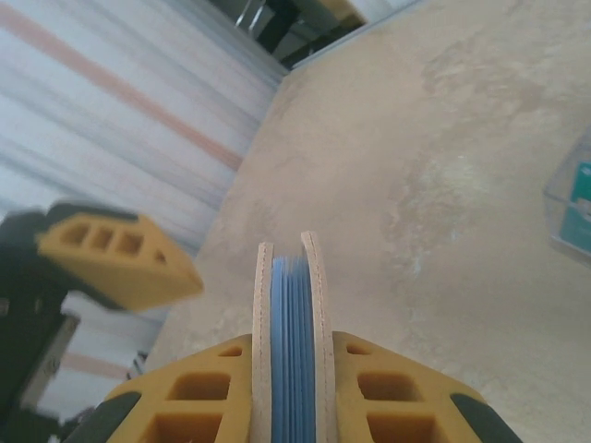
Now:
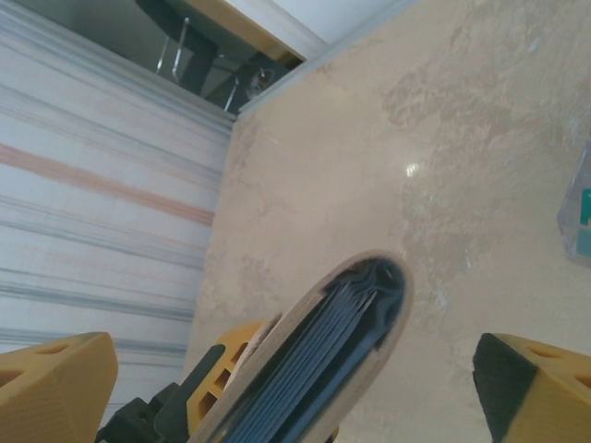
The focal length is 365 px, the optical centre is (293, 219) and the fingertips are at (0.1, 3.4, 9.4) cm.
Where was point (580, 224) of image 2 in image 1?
[570, 202]
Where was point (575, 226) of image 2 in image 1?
[563, 203]
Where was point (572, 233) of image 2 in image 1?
[559, 212]
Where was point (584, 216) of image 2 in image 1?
[576, 194]
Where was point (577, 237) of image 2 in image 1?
[563, 218]
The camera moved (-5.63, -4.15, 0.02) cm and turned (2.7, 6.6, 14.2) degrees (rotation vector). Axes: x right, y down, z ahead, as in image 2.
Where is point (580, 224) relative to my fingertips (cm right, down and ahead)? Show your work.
In image 1: (570, 202)
Lens distortion: small
Without the rotation = (570, 202) rotated by (-2.7, -6.6, -14.2) degrees = (499, 162)
Shift in x = 499 - 580 = -81 px
Pixels from centre = 499 - 293 = 206 px
Depth = (focal length * move right - pixels from centre * move ahead) / shift = (365 * (-5.63) - 206 * 0.02) / (-81) = (-2054.95 - 4.12) / (-81) = -2059.07 / (-81) = 25.4 cm
Right of the camera: about 20.3 cm
Down from the camera: about 0.4 cm
Offset = (right, down, depth) - fingertips = (20.3, 0.4, 25.4) - (0.1, 3.4, 9.4) = (20.2, -3.0, 16.0) cm
Between the fingers? no
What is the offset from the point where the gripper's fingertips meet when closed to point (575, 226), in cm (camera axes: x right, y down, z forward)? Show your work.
In image 1: (563, 203)
Lens distortion: small
Without the rotation = (563, 203) rotated by (-2.7, -6.6, -14.2) degrees = (493, 165)
Shift in x = 493 - 575 = -82 px
Pixels from centre = 493 - 293 = 200 px
Depth = (focal length * move right - pixels from centre * move ahead) / shift = (365 * (-5.63) - 200 * 0.02) / (-82) = (-2054.95 - 4) / (-82) = -2058.95 / (-82) = 25.1 cm
Right of the camera: about 19.7 cm
Down from the camera: about 0.5 cm
Offset = (right, down, depth) - fingertips = (19.7, 0.5, 25.1) - (0.1, 3.4, 9.4) = (19.6, -2.9, 15.7) cm
Between the fingers? no
